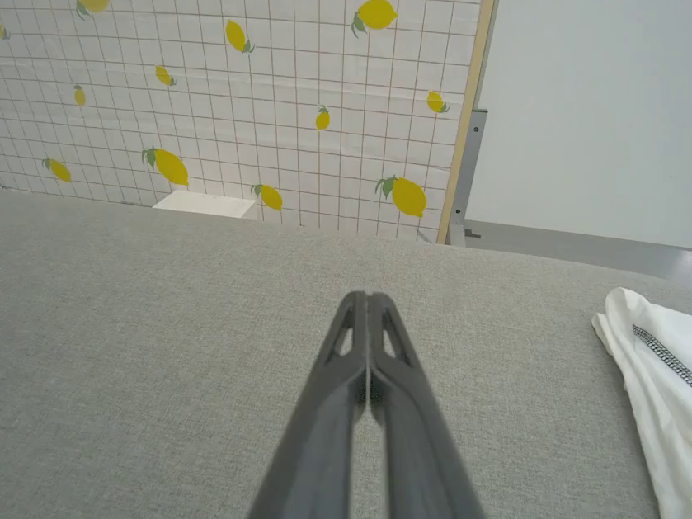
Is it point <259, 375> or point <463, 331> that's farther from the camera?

point <463, 331>

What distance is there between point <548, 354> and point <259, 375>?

approximately 21.8 centimetres

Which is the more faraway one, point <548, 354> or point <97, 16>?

point <97, 16>

